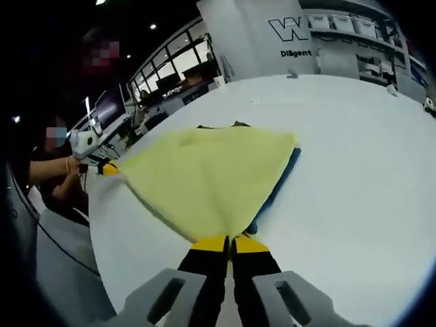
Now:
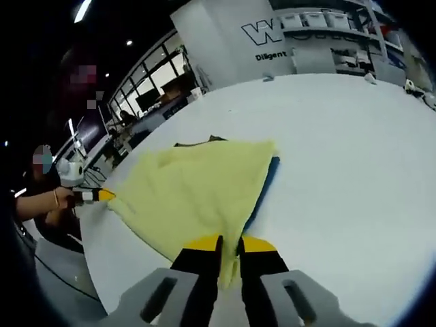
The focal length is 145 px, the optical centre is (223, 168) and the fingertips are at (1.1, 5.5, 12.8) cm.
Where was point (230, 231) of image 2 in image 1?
[244, 214]
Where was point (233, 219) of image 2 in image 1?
[249, 202]
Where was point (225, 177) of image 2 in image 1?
[246, 162]
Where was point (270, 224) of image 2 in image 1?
[284, 212]
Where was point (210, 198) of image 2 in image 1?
[228, 180]
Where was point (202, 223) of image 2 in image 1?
[216, 204]
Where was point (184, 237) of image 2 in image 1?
[197, 217]
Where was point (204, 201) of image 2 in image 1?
[221, 183]
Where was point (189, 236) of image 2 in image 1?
[202, 216]
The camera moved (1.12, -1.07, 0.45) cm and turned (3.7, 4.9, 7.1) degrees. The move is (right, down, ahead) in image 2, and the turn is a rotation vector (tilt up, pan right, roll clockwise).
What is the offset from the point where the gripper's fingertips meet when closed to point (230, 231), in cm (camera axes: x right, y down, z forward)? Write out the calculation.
Same point in image 1: (244, 214)
Lens distortion: small
With the camera's turn undone = (244, 214) rotated by (-3.7, -4.9, -7.1) degrees = (238, 222)
Disparity in y = 222 - 231 = -9 px, too small to triangulate
Depth by eye ≈ 13.1 cm
Right of the camera ≈ 0.7 cm
Down from the camera ≈ 6.1 cm
Offset = (right, down, depth) - fingertips = (0.7, 6.1, 13.1) - (1.1, 5.5, 12.8) = (-0.4, 0.6, 0.3) cm
Would closing now pinch that exact spot? yes
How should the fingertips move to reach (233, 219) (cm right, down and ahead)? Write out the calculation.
Same point in image 1: (249, 202)
Lens distortion: too large to triangulate
Depth by eye ≈ 14.2 cm
Right of the camera ≈ 1.0 cm
Down from the camera ≈ 5.2 cm
Offset = (right, down, depth) - fingertips = (1.0, 5.2, 14.2) - (1.1, 5.5, 12.8) = (-0.1, -0.3, 1.4) cm
Would closing now pinch that exact spot? maybe
